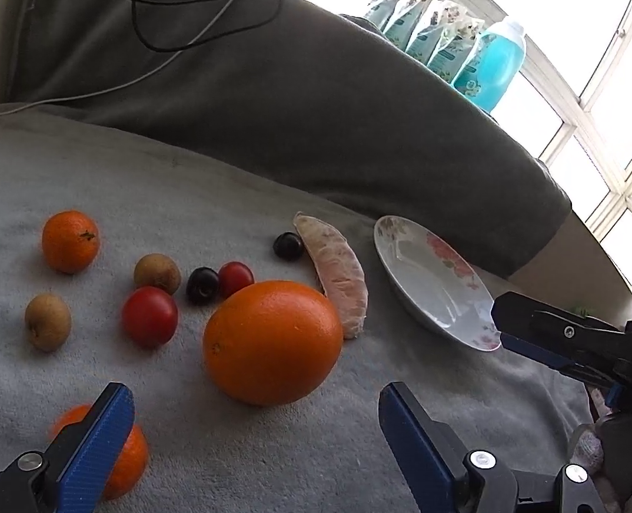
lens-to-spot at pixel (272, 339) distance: 6.1 in
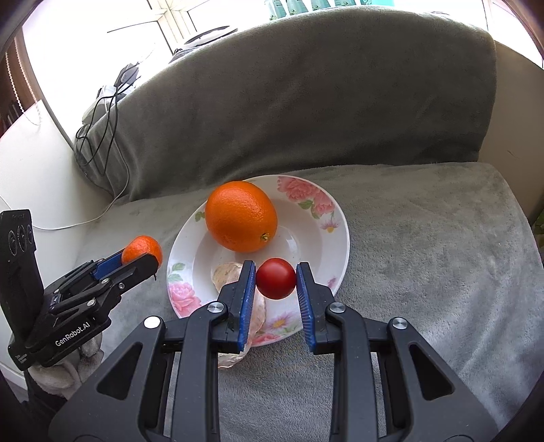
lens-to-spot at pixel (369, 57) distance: 6.2 in
